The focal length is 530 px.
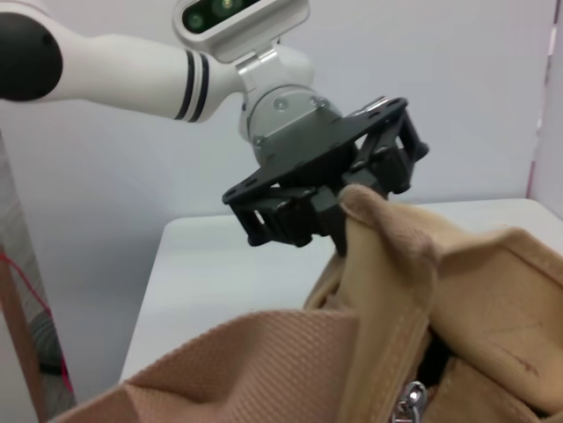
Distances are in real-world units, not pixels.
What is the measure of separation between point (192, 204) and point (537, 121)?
0.56 m

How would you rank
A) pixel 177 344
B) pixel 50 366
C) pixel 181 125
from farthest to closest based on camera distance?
pixel 50 366 → pixel 181 125 → pixel 177 344

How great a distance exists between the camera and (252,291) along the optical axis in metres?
0.65

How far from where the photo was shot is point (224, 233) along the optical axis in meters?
0.79

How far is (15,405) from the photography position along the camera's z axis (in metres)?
1.28

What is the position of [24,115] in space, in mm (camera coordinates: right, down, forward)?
(-368, -136, 753)

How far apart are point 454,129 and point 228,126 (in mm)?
351

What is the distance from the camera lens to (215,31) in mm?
309

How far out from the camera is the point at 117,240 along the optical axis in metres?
0.85

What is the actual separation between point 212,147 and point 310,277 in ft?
0.85

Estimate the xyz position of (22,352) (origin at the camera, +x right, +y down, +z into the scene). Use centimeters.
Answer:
(-65.5, 34.6, 133.0)

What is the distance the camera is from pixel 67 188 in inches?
31.59

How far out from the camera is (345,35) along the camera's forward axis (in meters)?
0.76

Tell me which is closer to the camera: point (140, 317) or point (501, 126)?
point (140, 317)

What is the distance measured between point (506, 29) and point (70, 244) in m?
0.73

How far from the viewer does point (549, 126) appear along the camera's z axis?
83.2 centimetres

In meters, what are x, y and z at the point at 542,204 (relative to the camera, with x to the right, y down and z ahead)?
(0.413, -0.014, 0.872)

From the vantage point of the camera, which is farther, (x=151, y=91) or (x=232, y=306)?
(x=232, y=306)

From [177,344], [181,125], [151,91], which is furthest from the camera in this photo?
[181,125]

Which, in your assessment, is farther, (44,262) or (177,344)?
(44,262)

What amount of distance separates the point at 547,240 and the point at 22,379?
116.1cm

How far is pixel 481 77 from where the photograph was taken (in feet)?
2.64

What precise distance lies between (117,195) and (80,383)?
0.38 meters
